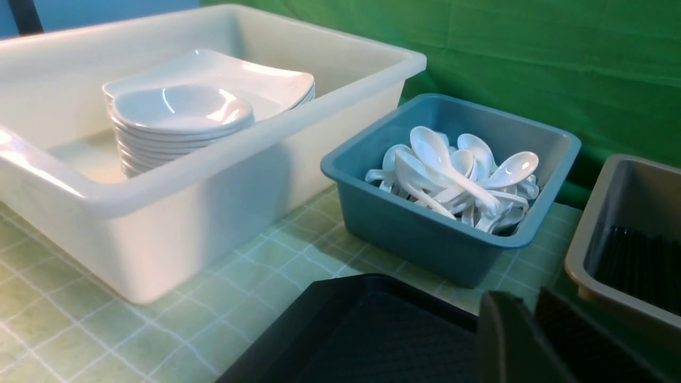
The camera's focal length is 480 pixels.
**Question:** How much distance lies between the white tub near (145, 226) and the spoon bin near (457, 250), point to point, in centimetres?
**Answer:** 27.2 centimetres.

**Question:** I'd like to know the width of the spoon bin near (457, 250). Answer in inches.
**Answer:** 8.3 inches.

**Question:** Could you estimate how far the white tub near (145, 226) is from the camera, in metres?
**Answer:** 0.391 metres.

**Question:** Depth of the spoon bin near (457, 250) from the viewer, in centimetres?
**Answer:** 44.6 centimetres.

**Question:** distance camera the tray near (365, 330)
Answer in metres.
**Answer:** 0.408 metres.

